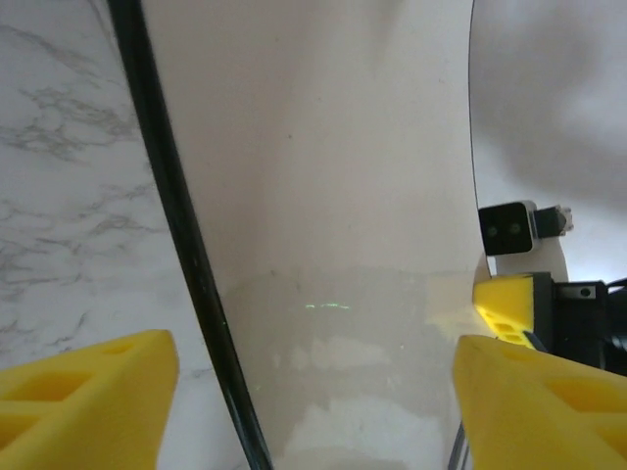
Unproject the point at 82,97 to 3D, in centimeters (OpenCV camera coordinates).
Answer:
(-19.6, -11.6, 32.4)

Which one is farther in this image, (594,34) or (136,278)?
(594,34)

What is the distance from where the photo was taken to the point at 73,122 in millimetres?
310

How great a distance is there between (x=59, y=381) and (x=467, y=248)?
0.221 m

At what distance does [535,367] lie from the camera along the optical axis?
7.4 centimetres

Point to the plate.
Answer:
(323, 196)

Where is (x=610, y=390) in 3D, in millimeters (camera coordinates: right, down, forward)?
(52, 28, 67)

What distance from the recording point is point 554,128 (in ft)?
1.968

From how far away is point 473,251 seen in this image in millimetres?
243

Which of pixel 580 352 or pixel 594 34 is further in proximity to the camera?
pixel 594 34

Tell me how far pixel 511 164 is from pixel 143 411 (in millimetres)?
689

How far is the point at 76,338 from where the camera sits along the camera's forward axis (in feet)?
0.839

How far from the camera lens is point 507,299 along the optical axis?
0.779 feet

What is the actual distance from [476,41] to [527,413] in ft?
2.306

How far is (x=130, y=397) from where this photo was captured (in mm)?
74

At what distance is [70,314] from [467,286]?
0.264m

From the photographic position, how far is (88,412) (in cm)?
6.1

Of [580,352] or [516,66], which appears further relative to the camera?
[516,66]
